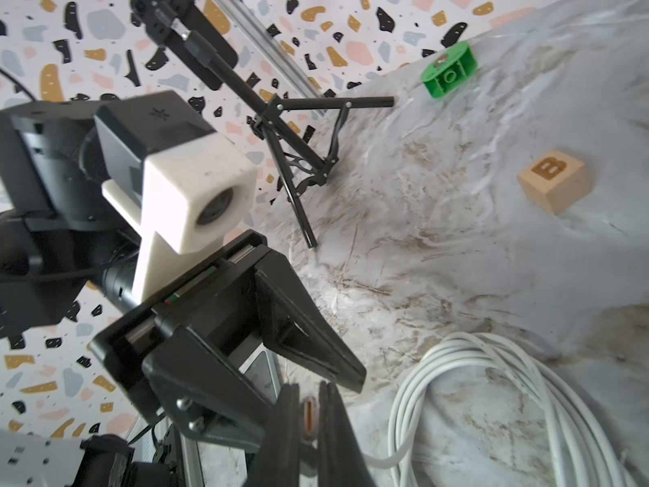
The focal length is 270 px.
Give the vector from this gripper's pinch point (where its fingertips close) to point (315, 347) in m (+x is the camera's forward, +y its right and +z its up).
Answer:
(0.063, -0.001, -0.006)

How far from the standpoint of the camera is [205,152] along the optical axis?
91mm

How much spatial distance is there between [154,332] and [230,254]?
0.181 feet

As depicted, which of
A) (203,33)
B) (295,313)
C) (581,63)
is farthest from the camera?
(203,33)

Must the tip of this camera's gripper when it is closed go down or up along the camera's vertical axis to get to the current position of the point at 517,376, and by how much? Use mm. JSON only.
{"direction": "down", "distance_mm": 31}

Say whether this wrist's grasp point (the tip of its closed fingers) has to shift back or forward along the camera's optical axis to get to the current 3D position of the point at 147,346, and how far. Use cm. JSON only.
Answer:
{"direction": "forward", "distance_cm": 2.5}

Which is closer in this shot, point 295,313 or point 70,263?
point 295,313

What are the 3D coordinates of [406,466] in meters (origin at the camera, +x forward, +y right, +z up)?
(0.211, 0.061, -0.157)

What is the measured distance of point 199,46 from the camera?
359mm

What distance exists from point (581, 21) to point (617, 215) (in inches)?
8.86

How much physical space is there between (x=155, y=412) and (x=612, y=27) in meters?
0.462

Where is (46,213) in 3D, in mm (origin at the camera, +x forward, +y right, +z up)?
(149, -162, 16)

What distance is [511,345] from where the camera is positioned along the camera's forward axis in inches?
7.67

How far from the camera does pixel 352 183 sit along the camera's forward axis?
45.2 cm

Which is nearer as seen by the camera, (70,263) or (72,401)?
(70,263)

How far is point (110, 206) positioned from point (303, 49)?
2.055ft

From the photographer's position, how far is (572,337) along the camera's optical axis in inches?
7.29

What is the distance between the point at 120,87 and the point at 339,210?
20.23 inches

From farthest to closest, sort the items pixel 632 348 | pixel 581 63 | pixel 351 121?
pixel 351 121 → pixel 581 63 → pixel 632 348

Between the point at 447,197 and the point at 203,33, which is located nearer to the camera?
the point at 447,197

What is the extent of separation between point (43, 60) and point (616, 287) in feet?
2.729

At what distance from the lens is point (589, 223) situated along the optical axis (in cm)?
20.8

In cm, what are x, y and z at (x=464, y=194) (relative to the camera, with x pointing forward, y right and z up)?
(29.2, 14.5, 4.8)

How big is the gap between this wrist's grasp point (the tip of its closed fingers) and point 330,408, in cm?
1.8

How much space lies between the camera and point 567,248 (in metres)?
0.210

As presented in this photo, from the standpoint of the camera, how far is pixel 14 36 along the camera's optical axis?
44.6 cm

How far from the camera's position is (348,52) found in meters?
0.570
